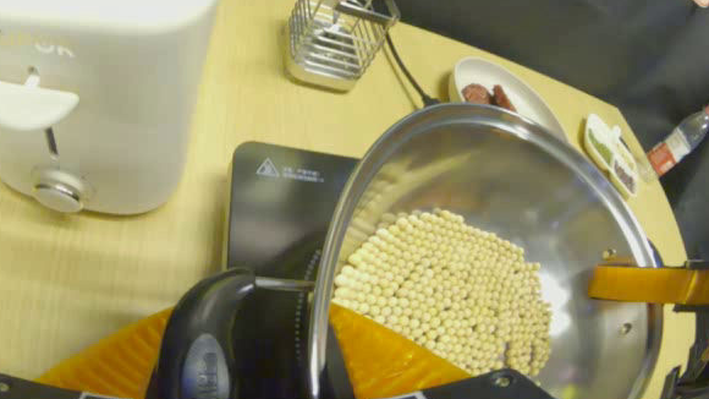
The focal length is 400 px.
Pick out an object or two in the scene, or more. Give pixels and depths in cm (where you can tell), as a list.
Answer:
- wire holder (335, 34)
- dark induction cooktop (280, 187): 23.7 cm
- steel pot (572, 213): 28.4 cm
- white toaster (78, 41): 9.1 cm

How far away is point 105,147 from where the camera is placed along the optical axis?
149 mm

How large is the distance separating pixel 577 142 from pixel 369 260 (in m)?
0.587

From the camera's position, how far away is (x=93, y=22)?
8.9 cm

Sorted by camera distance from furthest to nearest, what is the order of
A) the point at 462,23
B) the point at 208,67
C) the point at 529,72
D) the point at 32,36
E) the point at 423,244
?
the point at 529,72, the point at 462,23, the point at 208,67, the point at 423,244, the point at 32,36

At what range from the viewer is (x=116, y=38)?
0.097 metres

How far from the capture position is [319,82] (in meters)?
0.376

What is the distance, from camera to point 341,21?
343mm

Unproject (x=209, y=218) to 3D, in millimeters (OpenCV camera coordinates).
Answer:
(-100, 17, 261)

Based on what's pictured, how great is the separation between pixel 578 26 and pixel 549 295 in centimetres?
67.5

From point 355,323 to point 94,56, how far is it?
0.452 feet

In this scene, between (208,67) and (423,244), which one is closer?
(423,244)

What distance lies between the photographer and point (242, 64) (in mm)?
355

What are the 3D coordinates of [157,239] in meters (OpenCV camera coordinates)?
(-0.127, 0.035, 0.235)

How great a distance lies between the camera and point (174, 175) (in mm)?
218

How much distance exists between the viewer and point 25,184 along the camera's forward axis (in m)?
0.169

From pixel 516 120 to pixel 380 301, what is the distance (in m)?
0.154

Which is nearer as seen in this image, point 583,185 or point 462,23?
point 583,185
